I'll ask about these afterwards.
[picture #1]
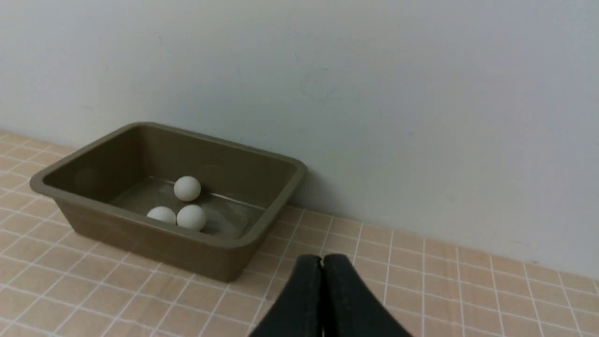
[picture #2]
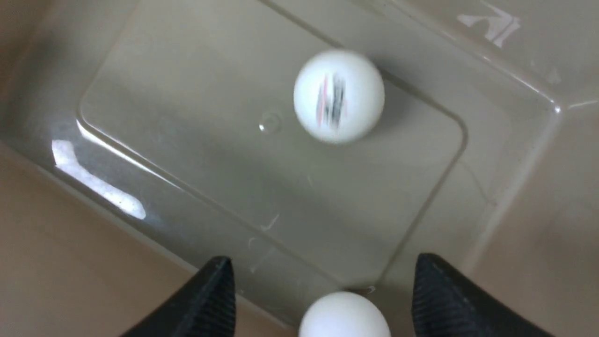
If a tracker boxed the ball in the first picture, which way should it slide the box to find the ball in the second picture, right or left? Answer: right
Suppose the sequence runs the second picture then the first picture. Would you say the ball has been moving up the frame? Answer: no
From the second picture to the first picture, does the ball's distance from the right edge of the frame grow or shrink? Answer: grow
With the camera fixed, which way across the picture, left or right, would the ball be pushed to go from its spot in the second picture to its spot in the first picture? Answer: left
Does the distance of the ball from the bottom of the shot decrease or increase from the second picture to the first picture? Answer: decrease
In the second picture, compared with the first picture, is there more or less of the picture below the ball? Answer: more
